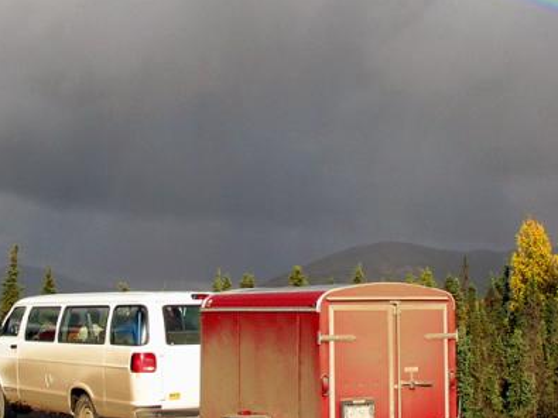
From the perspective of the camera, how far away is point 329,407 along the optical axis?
11.2 metres

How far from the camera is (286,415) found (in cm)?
1173

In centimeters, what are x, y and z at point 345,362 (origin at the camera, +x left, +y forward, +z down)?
(-80, 1141, 185)

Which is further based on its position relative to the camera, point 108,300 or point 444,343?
point 108,300

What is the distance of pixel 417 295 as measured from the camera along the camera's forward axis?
12.1 m

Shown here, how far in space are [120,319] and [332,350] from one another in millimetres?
4946

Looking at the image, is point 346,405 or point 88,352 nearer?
point 346,405

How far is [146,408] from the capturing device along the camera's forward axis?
14.4m

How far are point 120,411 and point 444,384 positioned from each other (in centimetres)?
531

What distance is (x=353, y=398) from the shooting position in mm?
11416

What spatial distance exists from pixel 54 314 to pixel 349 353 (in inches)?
290

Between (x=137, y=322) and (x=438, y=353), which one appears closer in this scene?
(x=438, y=353)

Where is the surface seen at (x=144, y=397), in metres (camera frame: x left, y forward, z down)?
(2.02, 14.44, 2.85)

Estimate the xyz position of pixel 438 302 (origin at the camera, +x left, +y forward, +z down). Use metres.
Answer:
(-2.09, 12.29, 1.24)

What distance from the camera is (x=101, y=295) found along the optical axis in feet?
51.6

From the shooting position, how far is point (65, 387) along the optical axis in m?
16.4

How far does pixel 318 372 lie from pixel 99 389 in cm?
542

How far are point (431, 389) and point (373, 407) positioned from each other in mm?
990

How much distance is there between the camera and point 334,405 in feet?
36.9

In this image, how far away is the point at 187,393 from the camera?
14.7 meters

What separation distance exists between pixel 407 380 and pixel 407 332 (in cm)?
59
